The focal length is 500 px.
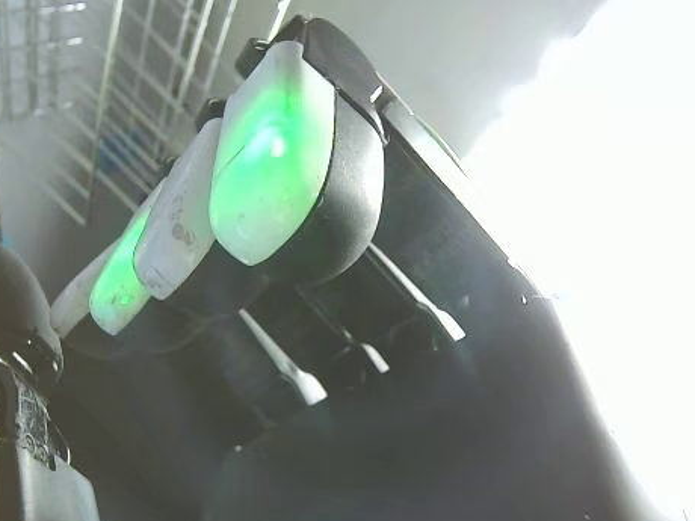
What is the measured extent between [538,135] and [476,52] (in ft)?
0.291

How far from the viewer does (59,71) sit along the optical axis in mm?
466

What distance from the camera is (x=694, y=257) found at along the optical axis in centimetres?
44.9

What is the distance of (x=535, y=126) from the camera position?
0.440m

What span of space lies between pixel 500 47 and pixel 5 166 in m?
0.491

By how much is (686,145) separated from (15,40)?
21.20 inches

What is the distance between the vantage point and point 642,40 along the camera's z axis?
1.223ft

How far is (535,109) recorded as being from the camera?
0.432 metres

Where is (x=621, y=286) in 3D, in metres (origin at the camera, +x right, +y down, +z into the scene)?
(0.277, 0.026, 0.501)

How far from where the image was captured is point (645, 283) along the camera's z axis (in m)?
0.486

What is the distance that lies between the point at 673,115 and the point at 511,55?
0.133 m

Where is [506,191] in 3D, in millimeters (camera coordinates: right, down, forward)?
(153, -66, 485)

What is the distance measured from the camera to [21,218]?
0.610 metres

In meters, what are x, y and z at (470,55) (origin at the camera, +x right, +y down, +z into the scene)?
(0.102, -0.170, 0.428)

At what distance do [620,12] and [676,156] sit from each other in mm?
123

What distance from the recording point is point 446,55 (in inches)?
17.20

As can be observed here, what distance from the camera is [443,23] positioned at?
425 millimetres
